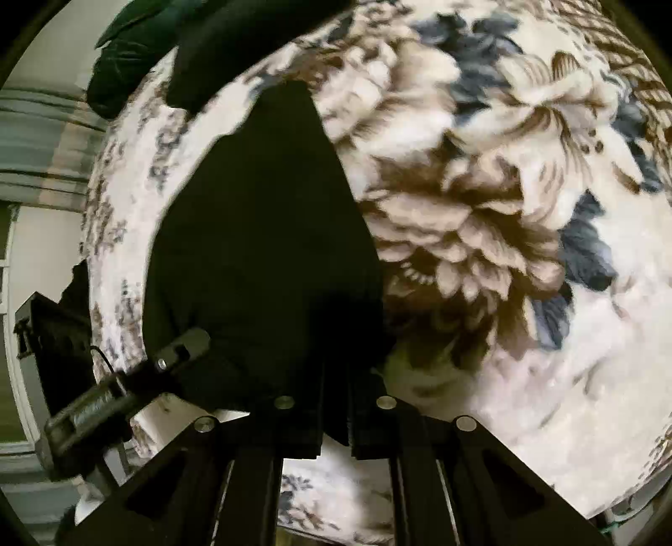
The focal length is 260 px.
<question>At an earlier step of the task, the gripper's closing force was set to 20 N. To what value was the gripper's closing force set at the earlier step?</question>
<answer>It was set to 20 N.</answer>
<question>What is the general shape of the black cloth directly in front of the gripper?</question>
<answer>It has an irregular, roughly triangular outline that narrows to a blunt point at the top.</answer>
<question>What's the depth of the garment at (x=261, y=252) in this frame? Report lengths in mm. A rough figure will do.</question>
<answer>Approximately 197 millimeters.</answer>
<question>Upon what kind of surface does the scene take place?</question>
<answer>The scene takes place on a bed-like surface covered with a pale, flower-patterned blanket.</answer>
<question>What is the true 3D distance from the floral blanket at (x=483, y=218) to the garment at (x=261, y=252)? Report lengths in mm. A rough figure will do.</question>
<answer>Approximately 162 millimeters.</answer>
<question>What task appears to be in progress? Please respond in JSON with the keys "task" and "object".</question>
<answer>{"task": "handling or folding a garment", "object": "black cloth"}</answer>
